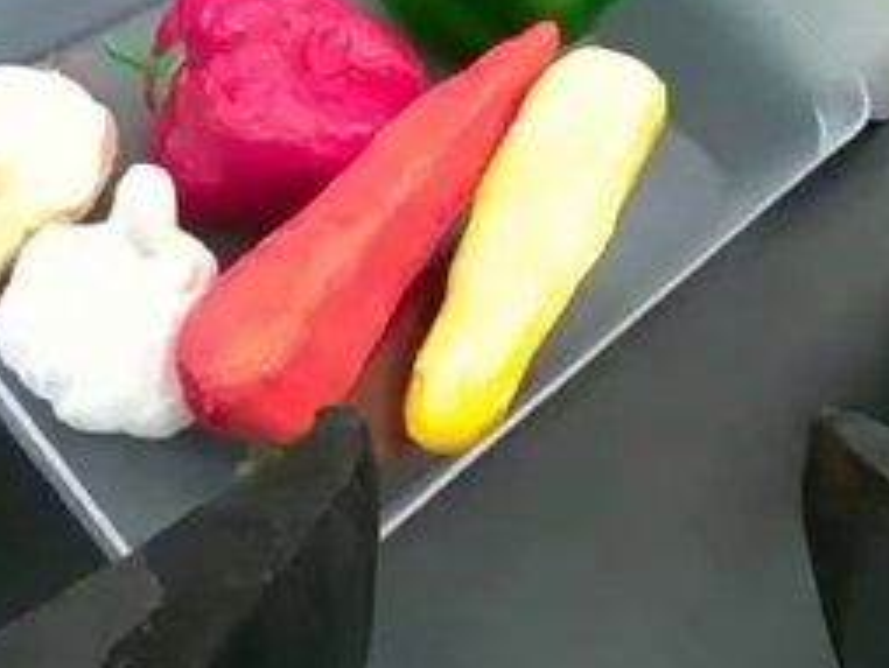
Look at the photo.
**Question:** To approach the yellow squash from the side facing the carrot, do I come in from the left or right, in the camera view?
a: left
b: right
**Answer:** a

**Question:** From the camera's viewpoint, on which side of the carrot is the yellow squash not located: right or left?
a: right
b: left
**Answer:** b

